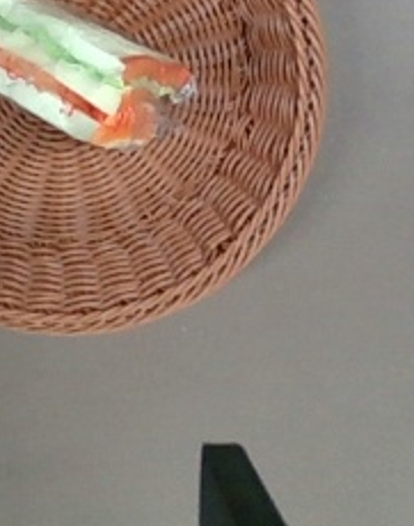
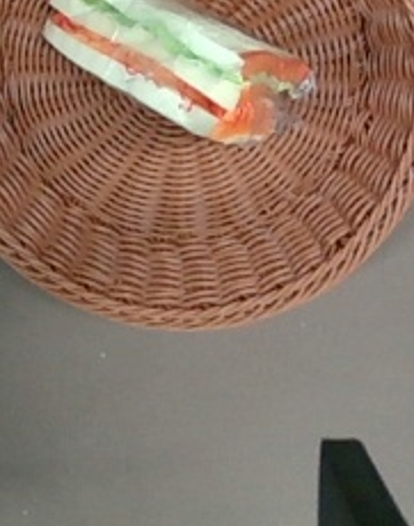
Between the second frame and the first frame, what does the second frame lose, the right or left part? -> Right.
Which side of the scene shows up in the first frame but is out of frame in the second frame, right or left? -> Right.
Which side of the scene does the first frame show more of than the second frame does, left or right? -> Right.
